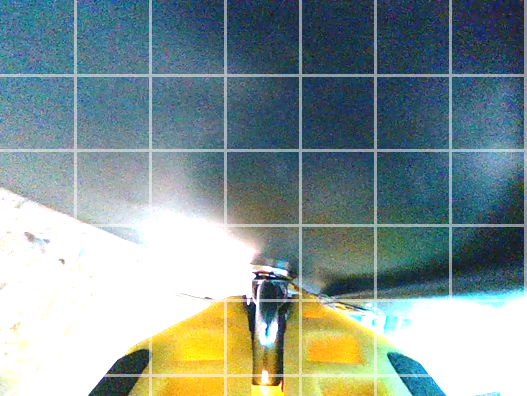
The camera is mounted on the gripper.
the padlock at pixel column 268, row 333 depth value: 6.5 cm.
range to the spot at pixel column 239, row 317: 7.7 cm.
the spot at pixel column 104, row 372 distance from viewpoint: 9.4 cm.
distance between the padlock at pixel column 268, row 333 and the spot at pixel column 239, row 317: 1.4 cm.
